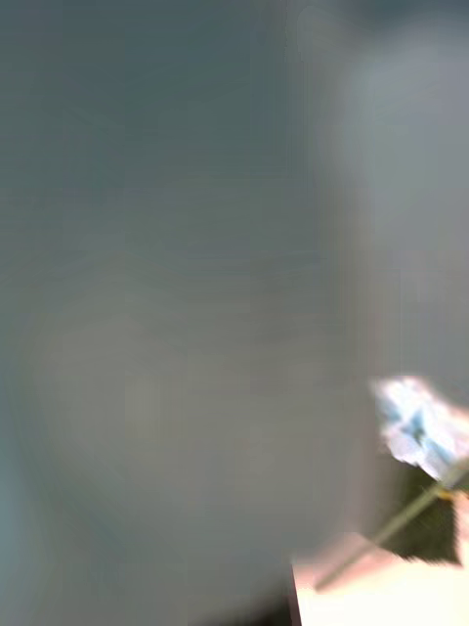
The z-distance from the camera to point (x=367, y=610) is 33.2 cm.
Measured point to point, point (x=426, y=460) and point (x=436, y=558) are 7.7 cm apart.
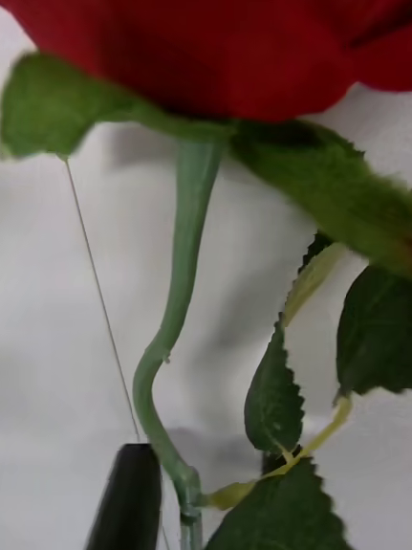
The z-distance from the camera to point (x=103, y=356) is 10.6 cm.
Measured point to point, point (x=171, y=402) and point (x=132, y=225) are 5.1 cm apart.
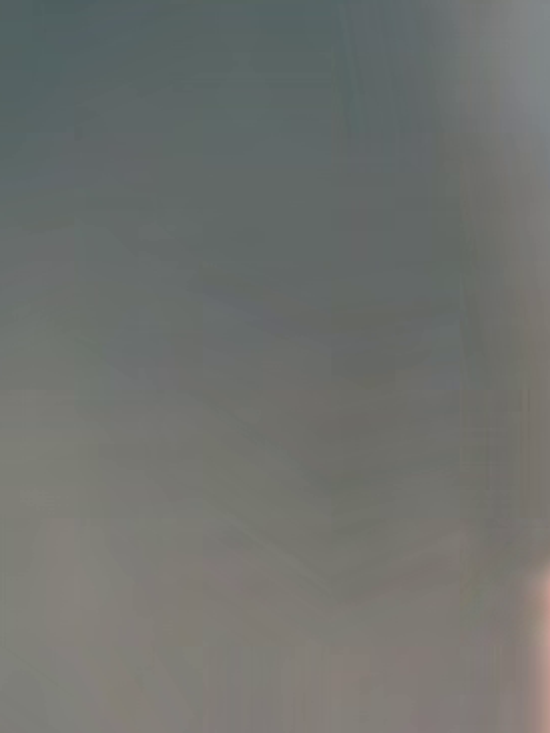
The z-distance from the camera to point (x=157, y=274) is 42.5 cm.
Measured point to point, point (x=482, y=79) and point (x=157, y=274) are 20.9 cm apart.
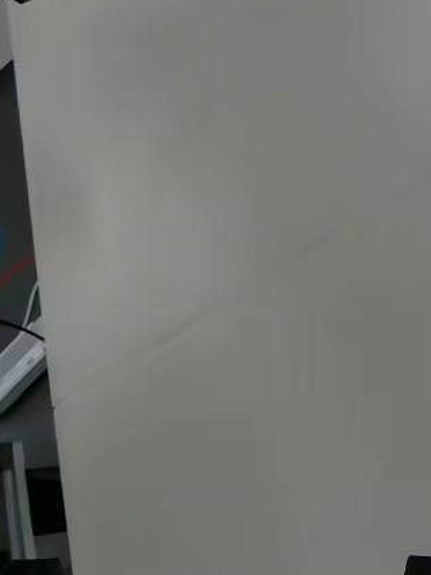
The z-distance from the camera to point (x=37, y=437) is 147.5 cm.
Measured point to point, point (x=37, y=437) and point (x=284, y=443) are 132.9 cm apart.
